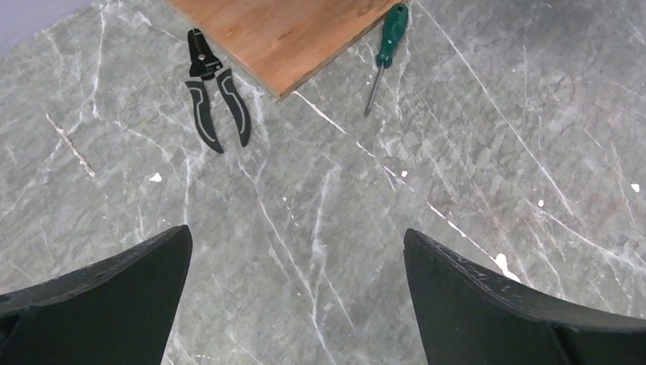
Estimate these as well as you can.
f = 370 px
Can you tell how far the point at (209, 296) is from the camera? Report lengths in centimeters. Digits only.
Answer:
33.5
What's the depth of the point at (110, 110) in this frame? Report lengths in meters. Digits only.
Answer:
0.412
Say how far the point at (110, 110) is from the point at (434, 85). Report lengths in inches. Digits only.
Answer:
14.8
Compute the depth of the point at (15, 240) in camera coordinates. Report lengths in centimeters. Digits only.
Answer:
34.8
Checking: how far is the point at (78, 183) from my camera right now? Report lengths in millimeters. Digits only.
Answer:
375
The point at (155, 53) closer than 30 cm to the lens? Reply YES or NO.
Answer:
NO
